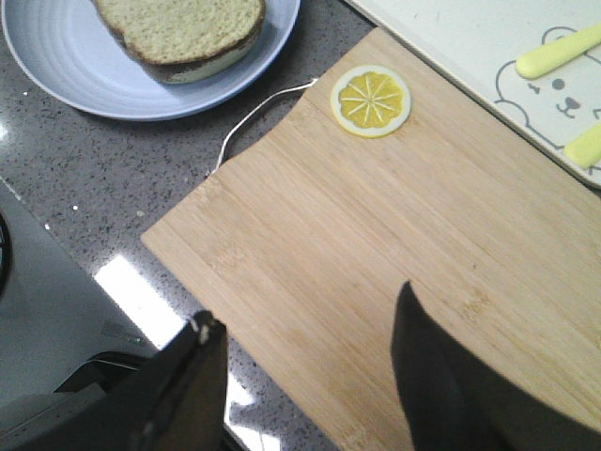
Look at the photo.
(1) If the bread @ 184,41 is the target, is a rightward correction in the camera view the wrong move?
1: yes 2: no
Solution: 1
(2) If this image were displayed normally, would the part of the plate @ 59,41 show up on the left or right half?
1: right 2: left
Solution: 2
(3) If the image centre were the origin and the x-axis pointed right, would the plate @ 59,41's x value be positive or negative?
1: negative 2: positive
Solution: 1
